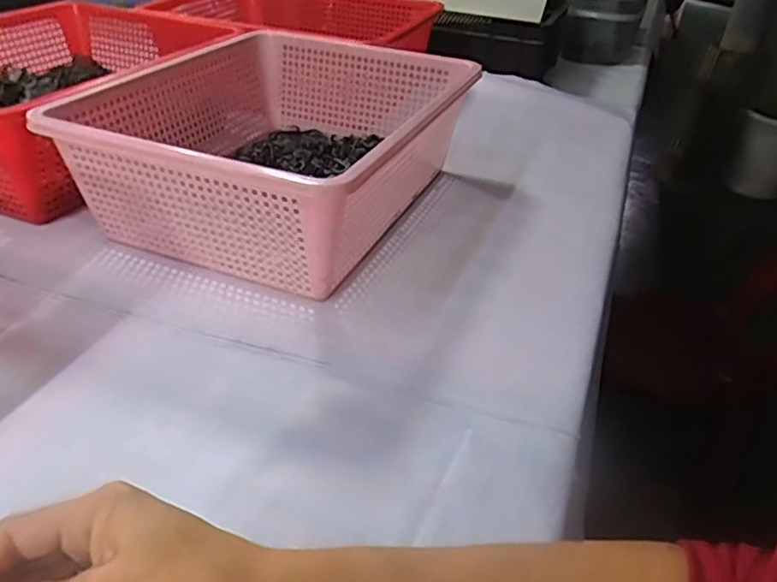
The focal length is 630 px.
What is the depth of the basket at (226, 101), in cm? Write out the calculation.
Edges: (27, 112), (433, 179)
Actual span: about 43.4 cm
Apparent span = sqrt((433 - 27)^2 + (179 - 112)^2) = 411 px
Distance from the camera = focal length * actual span / apparent span = 630 * 43.4 / 411 = 66.5 cm
